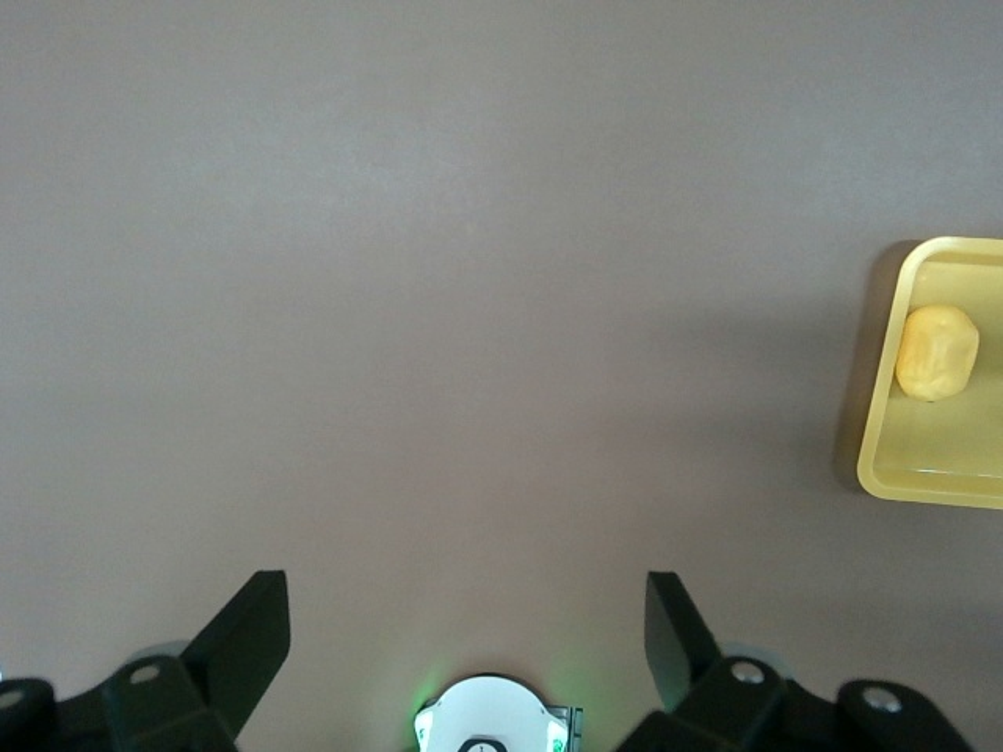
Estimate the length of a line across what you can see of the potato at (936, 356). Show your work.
True span ≈ 9.3 cm
Endpoints: (927, 402), (948, 305)
Span in the image = √((948 - 927)² + (402 - 305)²) = 99 px
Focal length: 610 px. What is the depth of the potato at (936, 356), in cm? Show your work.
Distance = focal length × true span / span in the image = 610 × 9.3 / 99 = 57.3 cm
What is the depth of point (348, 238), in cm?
62.5
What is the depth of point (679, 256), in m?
0.599
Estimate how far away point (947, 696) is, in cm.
67.8
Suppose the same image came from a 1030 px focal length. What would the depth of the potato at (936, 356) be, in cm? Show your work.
Distance = focal length × true span / span in the image = 1030 × 9.3 / 99 = 96.8 cm
